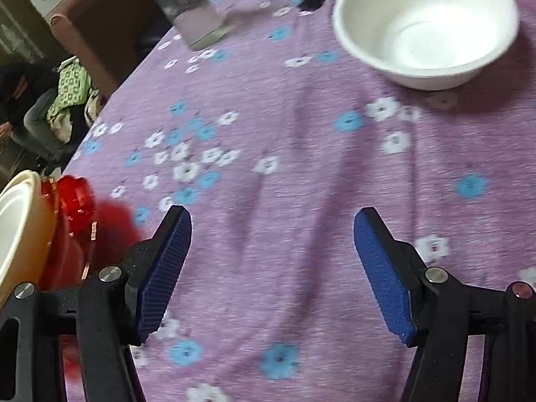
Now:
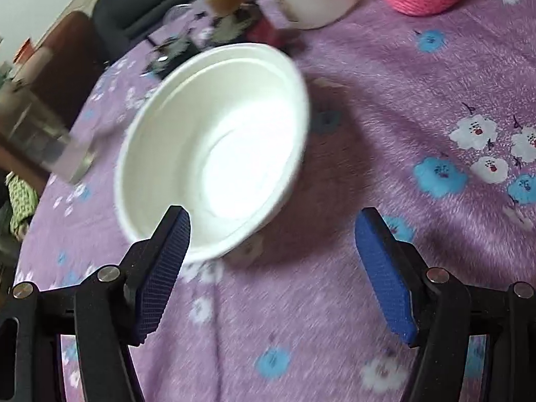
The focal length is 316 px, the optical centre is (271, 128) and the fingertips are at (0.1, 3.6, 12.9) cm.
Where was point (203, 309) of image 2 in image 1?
[401, 141]
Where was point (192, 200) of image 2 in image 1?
[386, 58]
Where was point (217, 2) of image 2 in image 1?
out of view
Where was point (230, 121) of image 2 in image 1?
[425, 13]
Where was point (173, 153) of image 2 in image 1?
[378, 17]
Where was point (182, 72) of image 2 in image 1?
out of view
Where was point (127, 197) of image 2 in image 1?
[349, 30]
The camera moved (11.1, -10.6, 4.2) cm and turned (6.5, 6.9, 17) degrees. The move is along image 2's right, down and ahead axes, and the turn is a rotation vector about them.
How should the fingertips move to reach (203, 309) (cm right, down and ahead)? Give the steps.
Match in image 1: (401, 141)
Lens distortion: too large to triangulate
Depth ≈ 17.6 cm
Right of the camera ≈ -4.4 cm
Down from the camera ≈ 11.7 cm
Offset = (right, down, depth) - fingertips = (-4.4, 11.7, 17.6) - (0.1, 3.6, 12.9) = (-4.5, 8.1, 4.7) cm
Would the fingertips close on that exact spot? no
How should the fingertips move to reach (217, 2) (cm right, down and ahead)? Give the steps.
Match in image 1: out of view, so can't triangulate
Depth ≈ 24.8 cm
Right of the camera ≈ -4.6 cm
Down from the camera ≈ -10.6 cm
Offset = (right, down, depth) - fingertips = (-4.6, -10.6, 24.8) - (0.1, 3.6, 12.9) = (-4.7, -14.2, 11.9) cm
Would the fingertips close on that exact spot? no
